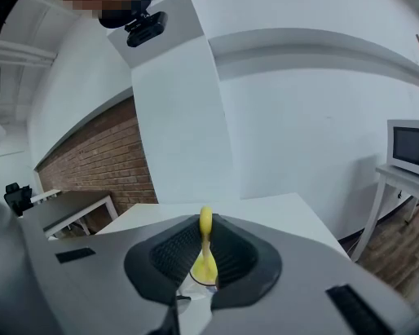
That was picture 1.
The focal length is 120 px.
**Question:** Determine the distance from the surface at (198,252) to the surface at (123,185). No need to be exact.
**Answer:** 1.02 meters

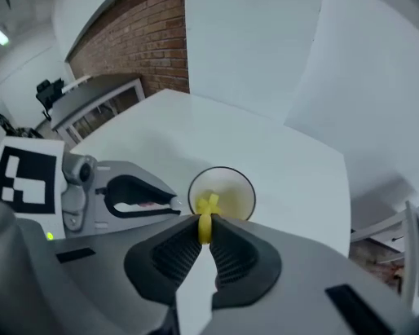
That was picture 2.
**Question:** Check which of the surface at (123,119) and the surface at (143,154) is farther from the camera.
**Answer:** the surface at (123,119)

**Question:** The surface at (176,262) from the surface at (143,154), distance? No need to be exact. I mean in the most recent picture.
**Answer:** 0.29 meters

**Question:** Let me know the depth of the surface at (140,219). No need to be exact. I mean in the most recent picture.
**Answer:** 0.12 meters

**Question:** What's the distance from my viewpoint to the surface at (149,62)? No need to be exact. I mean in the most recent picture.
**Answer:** 0.64 meters

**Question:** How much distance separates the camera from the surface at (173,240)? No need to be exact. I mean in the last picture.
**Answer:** 0.07 meters

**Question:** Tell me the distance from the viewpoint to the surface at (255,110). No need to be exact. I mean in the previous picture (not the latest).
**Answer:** 0.54 meters

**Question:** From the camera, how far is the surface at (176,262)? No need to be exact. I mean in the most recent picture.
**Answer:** 0.07 meters

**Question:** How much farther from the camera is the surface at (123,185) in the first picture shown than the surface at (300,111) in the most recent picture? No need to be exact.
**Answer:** 0.57 meters

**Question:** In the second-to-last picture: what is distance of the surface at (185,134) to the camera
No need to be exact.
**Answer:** 0.47 meters

